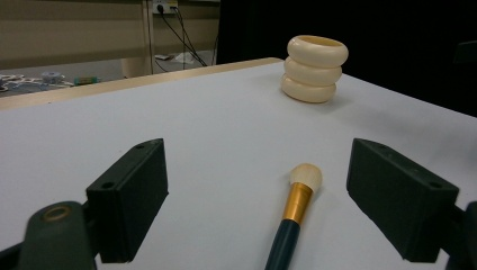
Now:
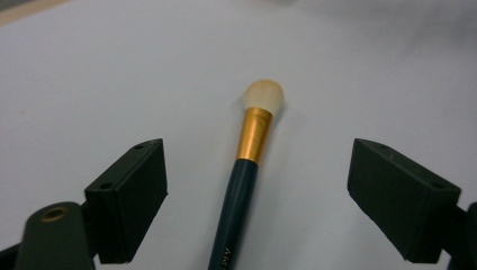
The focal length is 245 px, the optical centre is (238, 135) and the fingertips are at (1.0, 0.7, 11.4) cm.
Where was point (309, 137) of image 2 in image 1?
[343, 216]
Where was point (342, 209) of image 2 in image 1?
out of view
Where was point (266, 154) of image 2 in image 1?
[306, 220]
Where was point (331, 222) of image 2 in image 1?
out of view
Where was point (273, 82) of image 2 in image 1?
[315, 167]
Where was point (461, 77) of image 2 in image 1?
out of view
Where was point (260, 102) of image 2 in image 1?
[304, 180]
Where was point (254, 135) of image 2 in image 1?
[299, 203]
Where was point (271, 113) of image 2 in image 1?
[312, 189]
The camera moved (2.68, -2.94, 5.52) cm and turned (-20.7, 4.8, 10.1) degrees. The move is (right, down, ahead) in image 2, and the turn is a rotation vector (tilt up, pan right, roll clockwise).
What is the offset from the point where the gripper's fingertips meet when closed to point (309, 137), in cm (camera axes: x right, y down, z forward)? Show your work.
Same point in image 1: (343, 216)
Lens distortion: small
With the camera's turn undone = (343, 216) rotated by (20.7, -4.8, -10.1) degrees = (320, 108)
Shift in y = 108 − 137 = -29 px
Pixels from centre = 108 − 135 = -27 px
Depth = (focal length × move down − pixels from centre × move ahead) / shift = (245 × (-2.94) − (-27) × 5.52) / (-29) = (-720.3 − (-149.04)) / (-29) = -571.26 / (-29) = 19.7 cm
Right of the camera = (x − centre x) × depth / focal length = (309 − 238) × 19.7 / 245 = 5.7 cm
Down from the camera = (y − centre y) × depth / focal length = (137 − 135) × 19.7 / 245 = 0.2 cm
Offset = (right, down, depth) − fingertips = (5.7, 0.2, 19.7) − (1.0, 0.7, 11.4) = (4.7, -0.5, 8.3) cm
Between the fingers? no
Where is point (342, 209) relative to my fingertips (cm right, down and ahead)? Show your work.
Same point in image 1: out of view, so can't triangulate
Depth ≈ 15.8 cm
Right of the camera = (x − centre x) × depth / focal length = (342 − 238) × 15.8 / 245 = 6.7 cm
Down from the camera = (y − centre y) × depth / focal length = (209 − 135) × 15.8 / 245 = 4.8 cm
Offset = (right, down, depth) − fingertips = (6.7, 4.8, 15.8) − (1.0, 0.7, 11.4) = (5.7, 4.1, 4.4) cm
Between the fingers? no
